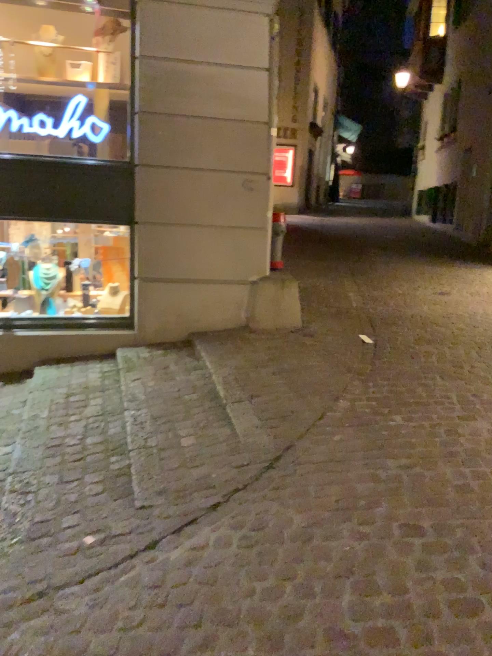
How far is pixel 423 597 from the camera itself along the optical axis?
5.90ft

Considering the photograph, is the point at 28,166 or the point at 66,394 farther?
the point at 28,166

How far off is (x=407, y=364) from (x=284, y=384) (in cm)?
98

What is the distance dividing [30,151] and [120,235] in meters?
0.97

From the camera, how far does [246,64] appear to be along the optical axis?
14.8 ft

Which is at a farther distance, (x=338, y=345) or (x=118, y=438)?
(x=338, y=345)

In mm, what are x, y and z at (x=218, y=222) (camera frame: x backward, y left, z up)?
(-4738, 236, 850)

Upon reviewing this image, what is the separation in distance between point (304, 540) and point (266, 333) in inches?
104

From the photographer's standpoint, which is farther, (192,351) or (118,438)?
(192,351)

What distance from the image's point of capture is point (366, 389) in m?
3.61

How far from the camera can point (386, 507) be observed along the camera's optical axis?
2316 mm

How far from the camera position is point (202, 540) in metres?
2.23

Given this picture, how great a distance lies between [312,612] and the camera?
1.78 metres

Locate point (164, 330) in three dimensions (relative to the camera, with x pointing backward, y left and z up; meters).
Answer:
(-4.80, 0.71, -0.09)

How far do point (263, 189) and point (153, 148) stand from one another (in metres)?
1.00

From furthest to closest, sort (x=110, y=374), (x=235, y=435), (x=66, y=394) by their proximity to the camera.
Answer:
(x=110, y=374) > (x=66, y=394) > (x=235, y=435)

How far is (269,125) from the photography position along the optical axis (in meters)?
4.64

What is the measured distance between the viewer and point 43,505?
8.50 ft

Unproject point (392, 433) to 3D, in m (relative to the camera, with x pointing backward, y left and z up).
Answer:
(-2.99, -0.81, -0.62)

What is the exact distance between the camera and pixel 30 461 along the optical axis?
3.02 meters

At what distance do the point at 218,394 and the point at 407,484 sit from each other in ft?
4.89

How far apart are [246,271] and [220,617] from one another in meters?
3.39

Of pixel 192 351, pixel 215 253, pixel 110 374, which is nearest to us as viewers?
pixel 110 374
